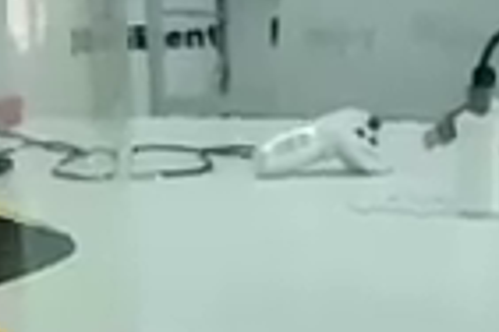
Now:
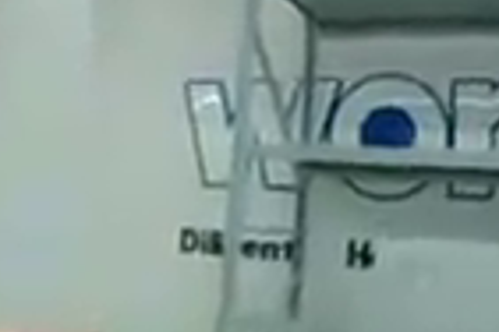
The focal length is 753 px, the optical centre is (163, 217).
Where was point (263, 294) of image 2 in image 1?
[193, 78]
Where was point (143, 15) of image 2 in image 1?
out of view
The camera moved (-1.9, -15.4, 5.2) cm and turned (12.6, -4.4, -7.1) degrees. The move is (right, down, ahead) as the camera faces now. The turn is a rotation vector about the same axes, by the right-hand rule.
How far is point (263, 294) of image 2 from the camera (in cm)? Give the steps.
Match in image 1: (193, 78)
Lens distortion: small
With the camera's turn undone = (193, 78) rotated by (-12.6, 4.4, 7.1) degrees = (257, 253)
Disparity in y = 253 − 294 = -41 px
Pixels from centre = 253 − 217 = 36 px
Depth = (focal length × move down − pixels from centre × move ahead) / disparity = (753 × (-15.4) − 36 × 5.2) / (-41) = (-11596.2 − 187.2) / (-41) = -11783.4 / (-41) = 287.4 cm
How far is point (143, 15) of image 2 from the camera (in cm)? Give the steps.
Match in image 1: out of view, so can't triangulate
Depth ≈ 325.1 cm
